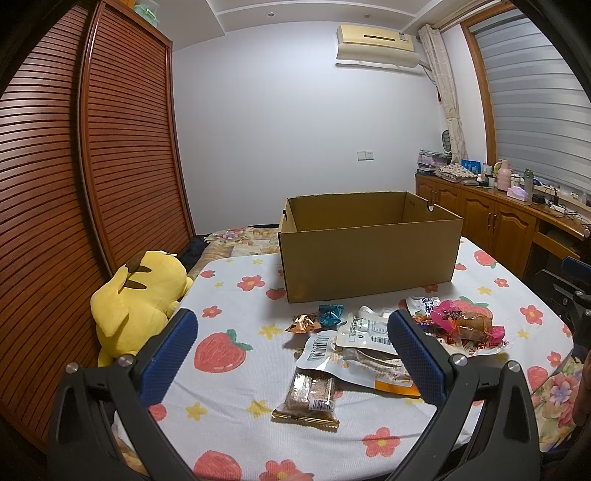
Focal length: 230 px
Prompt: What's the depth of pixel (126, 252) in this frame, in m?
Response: Roughly 0.671 metres from the viewpoint.

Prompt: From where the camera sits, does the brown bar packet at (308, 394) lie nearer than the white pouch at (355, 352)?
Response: Yes

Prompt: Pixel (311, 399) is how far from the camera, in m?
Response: Somewhere near 0.177 metres.

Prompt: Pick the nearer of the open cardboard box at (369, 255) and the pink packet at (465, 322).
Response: The pink packet sits closer.

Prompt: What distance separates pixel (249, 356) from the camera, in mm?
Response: About 259 millimetres from the camera.

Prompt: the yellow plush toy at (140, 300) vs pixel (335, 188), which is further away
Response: Farther: pixel (335, 188)

